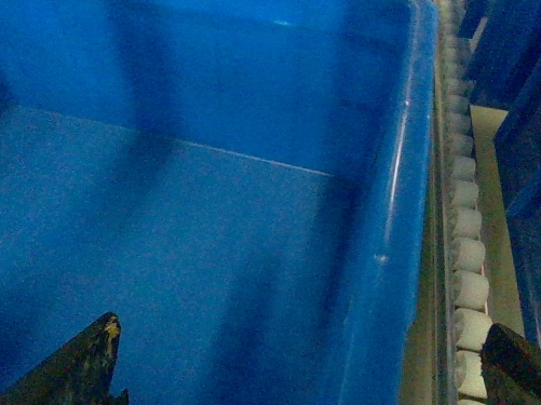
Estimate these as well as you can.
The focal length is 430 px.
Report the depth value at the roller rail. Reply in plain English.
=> 14.2 inches.
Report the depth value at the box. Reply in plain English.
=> 13.5 inches.
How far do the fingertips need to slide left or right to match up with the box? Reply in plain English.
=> Best guess: 3.0 inches left.
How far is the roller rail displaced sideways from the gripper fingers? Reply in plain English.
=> 6.6 inches right.
